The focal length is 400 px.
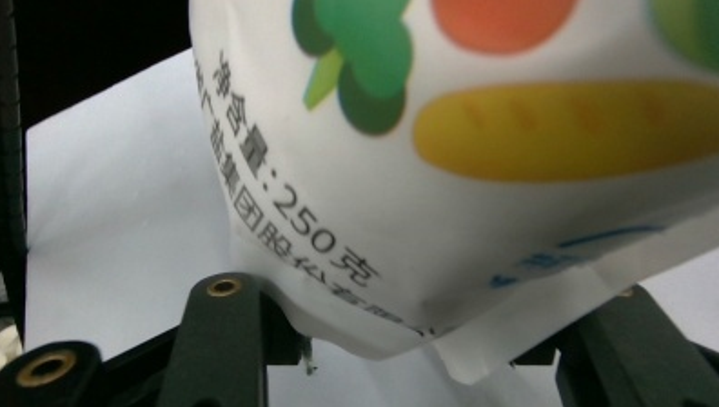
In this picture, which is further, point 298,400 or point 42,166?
point 42,166

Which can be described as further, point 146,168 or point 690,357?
point 146,168

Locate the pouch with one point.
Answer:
[485, 119]

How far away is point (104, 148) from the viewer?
0.819 feet

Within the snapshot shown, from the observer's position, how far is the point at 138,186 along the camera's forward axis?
0.21 metres

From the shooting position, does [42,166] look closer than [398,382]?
No

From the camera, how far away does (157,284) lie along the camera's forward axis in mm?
165

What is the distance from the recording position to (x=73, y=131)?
0.899 ft

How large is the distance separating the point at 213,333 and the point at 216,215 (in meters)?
0.13

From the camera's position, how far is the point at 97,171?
9.19 inches

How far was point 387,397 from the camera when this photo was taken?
0.12 m

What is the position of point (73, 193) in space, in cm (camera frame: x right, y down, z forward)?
(-16.3, -0.6, 22.4)

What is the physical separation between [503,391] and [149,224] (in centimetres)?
16.8

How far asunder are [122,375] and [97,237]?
15.7cm

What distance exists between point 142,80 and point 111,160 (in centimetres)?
9.7

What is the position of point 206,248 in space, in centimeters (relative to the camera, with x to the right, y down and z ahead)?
(-6.6, 1.9, 17.2)

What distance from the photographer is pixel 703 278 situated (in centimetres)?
11.6

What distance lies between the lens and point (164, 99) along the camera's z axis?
0.898ft
